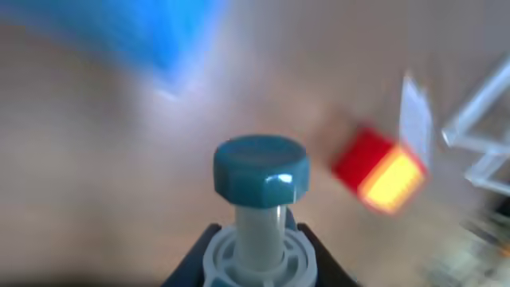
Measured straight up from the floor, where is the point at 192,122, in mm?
0 millimeters
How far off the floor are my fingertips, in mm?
145 millimeters
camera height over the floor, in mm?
195 millimeters
